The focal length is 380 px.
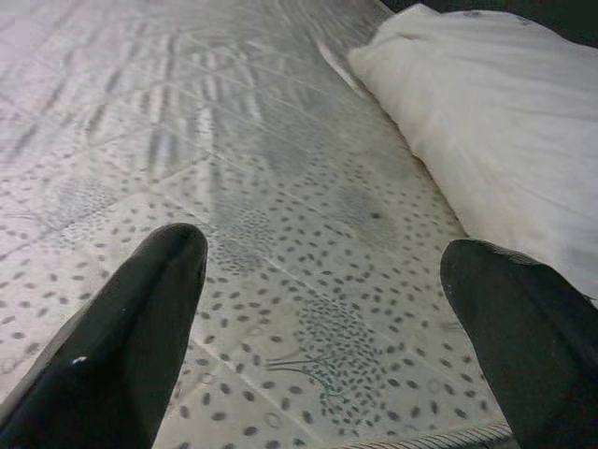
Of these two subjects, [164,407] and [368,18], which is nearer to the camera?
[164,407]

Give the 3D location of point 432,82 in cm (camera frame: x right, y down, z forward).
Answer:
(15.4, -17.2, 46.0)

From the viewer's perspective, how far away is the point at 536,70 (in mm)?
391

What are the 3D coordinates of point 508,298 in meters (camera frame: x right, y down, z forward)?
(0.040, 0.015, 0.075)

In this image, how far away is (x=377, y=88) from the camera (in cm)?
59.8

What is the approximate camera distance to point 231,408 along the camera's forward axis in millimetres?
248

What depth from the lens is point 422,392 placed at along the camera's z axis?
0.28m

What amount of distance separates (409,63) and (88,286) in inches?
18.21

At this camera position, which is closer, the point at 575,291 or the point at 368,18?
the point at 575,291

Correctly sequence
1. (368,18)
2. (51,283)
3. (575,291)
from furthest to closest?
(368,18) > (51,283) > (575,291)

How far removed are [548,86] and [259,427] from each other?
0.39 metres

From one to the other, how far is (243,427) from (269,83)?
54.1 centimetres

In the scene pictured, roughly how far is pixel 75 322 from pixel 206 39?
0.80m

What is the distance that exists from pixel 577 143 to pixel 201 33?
0.71 meters

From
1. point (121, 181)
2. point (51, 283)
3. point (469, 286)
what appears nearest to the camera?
point (469, 286)

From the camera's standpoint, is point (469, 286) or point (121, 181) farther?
point (121, 181)

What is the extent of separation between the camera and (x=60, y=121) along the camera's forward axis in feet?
1.50

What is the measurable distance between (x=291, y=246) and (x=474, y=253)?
27.7 cm

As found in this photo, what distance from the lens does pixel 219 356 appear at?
0.892 feet

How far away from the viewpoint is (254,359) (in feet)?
0.90

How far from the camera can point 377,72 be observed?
1.929ft

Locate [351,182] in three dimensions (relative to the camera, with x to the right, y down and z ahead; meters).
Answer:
(0.058, -0.051, 0.466)

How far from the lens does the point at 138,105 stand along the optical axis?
51.4cm
